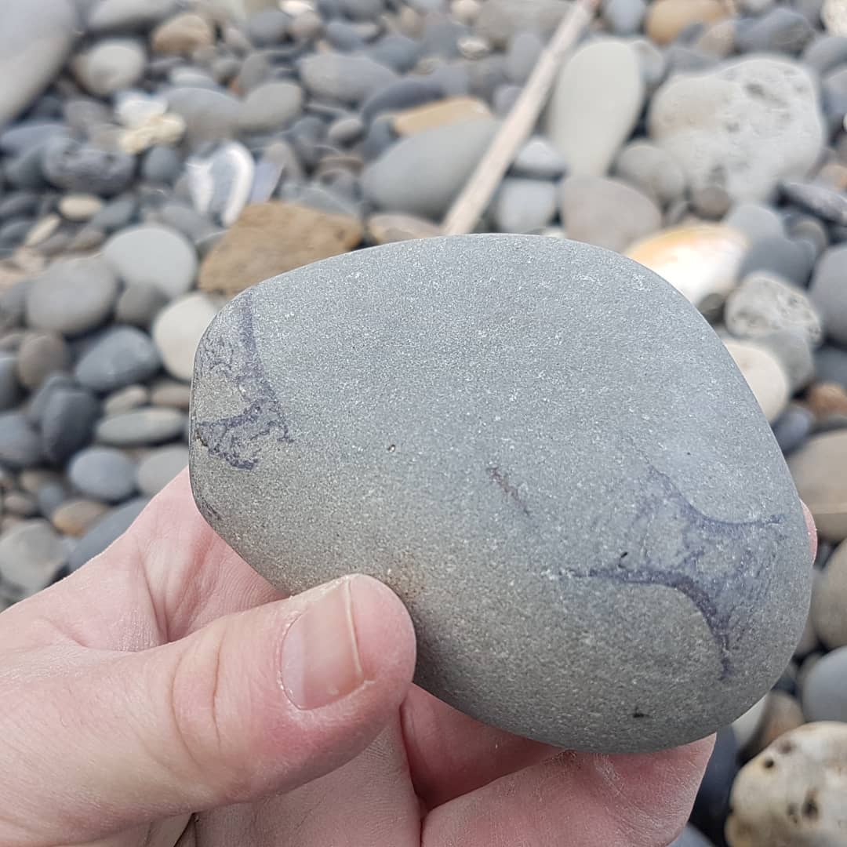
Query: Could you tell me how far apart the point at (647, 518) and the smooth gray stone located at (511, 480) really are? Reply in plain English.
Result: Straight-line distance, the point at (647, 518) to the smooth gray stone located at (511, 480): 2.0 centimeters.
Query: Report the depth value at the smooth gray stone located at (511, 480). Answer in a sentence.
Result: The distance from the camera to the smooth gray stone located at (511, 480) comes out to 18.5 centimeters.
Query: What's the 3D distance the point at (676, 257) to the dark gray pebble located at (86, 168)? Answer in a sentence.
Result: A string stretched from the point at (676, 257) to the dark gray pebble located at (86, 168) would measure 25.3 centimeters.
Query: Between the point at (770, 617) and the dark gray pebble located at (86, 168), which is at greater depth? Answer in a sentence.
Result: Of the two, the point at (770, 617) and the dark gray pebble located at (86, 168), the farther is the dark gray pebble located at (86, 168).
Query: The point at (676, 257) vs the point at (606, 707): is the first one nearer the camera? True or false?
Result: false
